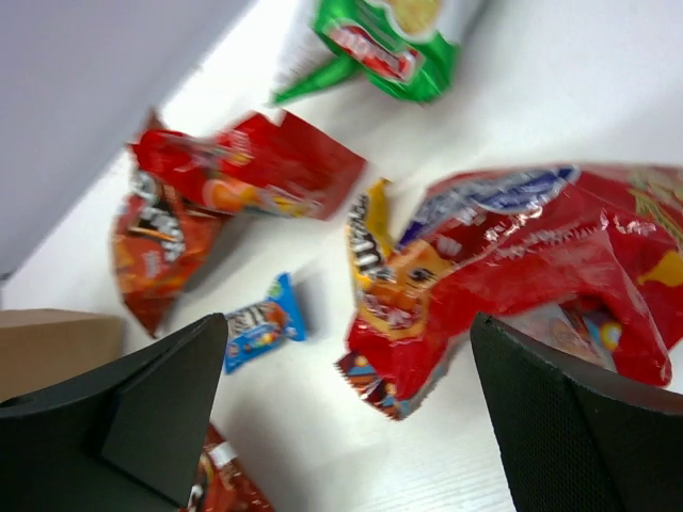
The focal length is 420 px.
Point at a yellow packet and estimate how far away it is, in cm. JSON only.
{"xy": [368, 240], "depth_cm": 33.4}
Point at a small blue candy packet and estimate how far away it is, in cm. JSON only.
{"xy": [259, 325], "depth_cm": 41.5}
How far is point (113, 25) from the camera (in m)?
0.528
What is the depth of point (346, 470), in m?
0.358
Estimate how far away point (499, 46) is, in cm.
33.9
